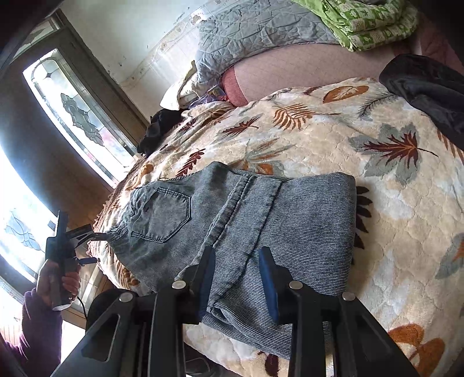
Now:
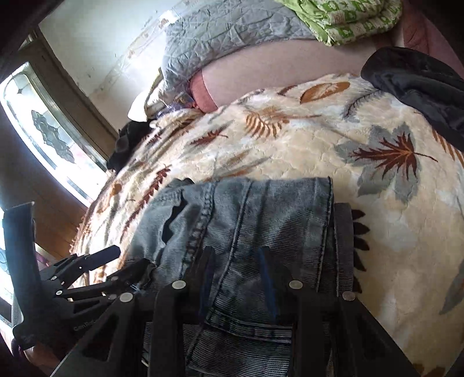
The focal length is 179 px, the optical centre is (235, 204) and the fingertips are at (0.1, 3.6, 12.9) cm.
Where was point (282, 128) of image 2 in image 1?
[306, 122]
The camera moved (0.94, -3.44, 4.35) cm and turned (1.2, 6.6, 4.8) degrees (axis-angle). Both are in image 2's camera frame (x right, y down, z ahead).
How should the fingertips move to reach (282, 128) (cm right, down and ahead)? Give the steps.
Match in image 1: (306, 122)
Lens distortion: too large to triangulate
Estimated depth ≈ 26.9 cm
Right of the camera ≈ 7.9 cm
Down from the camera ≈ -12.6 cm
Offset = (right, down, depth) - fingertips = (7.9, -12.6, 26.9) - (0.1, 3.6, 12.9) = (7.8, -16.2, 14.0) cm
Would the fingertips close on that exact spot? no
